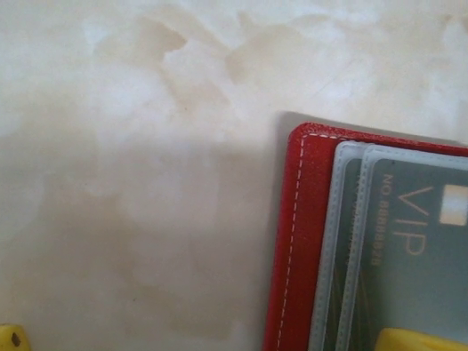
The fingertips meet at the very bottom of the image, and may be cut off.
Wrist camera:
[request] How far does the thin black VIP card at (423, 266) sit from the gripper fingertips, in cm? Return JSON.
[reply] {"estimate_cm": 6.6}
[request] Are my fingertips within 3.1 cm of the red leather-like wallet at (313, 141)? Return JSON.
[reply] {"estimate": false}
